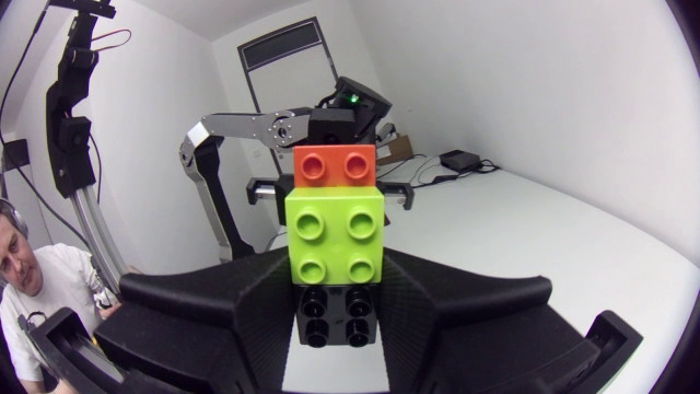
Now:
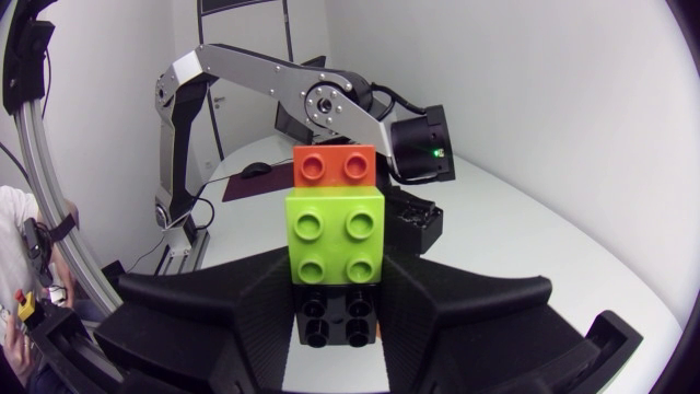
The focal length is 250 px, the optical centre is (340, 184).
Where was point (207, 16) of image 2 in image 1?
[254, 71]
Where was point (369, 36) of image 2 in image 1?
[413, 66]
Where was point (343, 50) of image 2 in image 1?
[393, 84]
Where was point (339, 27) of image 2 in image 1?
[383, 62]
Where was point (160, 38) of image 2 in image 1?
[212, 98]
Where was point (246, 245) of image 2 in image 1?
hidden
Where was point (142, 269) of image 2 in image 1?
hidden
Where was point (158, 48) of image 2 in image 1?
[211, 108]
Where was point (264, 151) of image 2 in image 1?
hidden
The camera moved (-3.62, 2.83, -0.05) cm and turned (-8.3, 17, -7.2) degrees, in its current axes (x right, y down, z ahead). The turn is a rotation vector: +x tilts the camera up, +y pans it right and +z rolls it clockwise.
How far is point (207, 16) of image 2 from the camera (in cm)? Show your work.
Same point in image 1: (254, 71)
Lens distortion: too large to triangulate
Estimated depth ≈ 200.4 cm
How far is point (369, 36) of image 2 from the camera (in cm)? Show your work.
Same point in image 1: (413, 66)
Lens distortion: too large to triangulate
Estimated depth ≈ 143.7 cm
